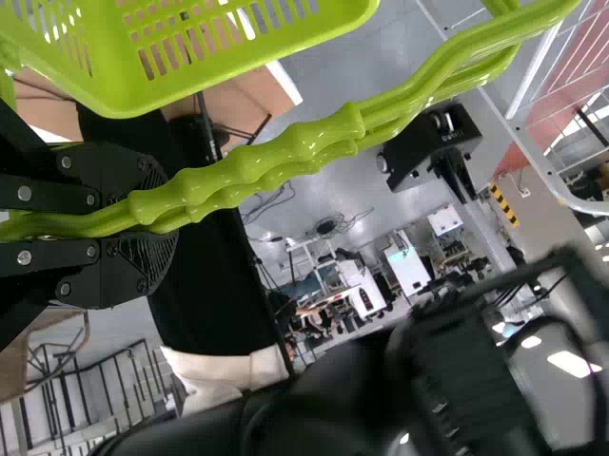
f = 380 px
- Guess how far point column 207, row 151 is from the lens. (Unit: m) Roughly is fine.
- Around 1.32 m.
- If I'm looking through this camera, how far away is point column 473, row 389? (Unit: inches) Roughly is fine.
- Around 7 in.
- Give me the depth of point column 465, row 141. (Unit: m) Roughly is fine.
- Around 2.40 m.
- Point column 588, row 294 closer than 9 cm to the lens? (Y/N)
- N.
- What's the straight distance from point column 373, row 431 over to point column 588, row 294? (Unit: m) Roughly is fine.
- Around 0.11 m.
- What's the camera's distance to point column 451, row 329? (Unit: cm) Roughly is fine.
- Around 18 cm.
